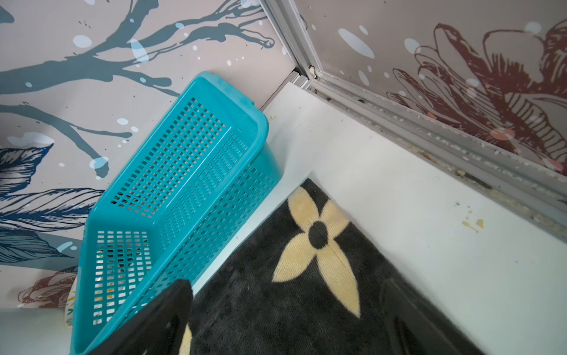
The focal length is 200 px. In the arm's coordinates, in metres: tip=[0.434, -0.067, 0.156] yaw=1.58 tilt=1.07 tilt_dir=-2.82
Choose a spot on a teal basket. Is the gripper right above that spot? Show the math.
Teal basket: pixel (193, 182)
Going straight down, the gripper lands at: (352, 295)
Gap right in the image ~ -0.299 m
Gap up in the image ~ 0.196 m
Image right, in the arm's axes = (cos(yaw), sin(yaw)) = (cos(1.58), sin(1.58)) = (-0.009, 1.000)
Image up, in the arm's axes = (-sin(yaw), cos(yaw)) = (-1.000, -0.009)
Move = gap right * image right + gap up * image up = -0.299 * (-0.009, 1.000) + 0.196 * (-1.000, -0.009) = (-0.193, -0.301) m
Target = tip + move = (0.434, -0.067) + (-0.193, -0.301) = (0.241, -0.368) m
Distance to move = sqrt((-0.193)**2 + (-0.301)**2) = 0.358 m
Lined up (within 0.02 m)? 0.358 >= 0.02, so no
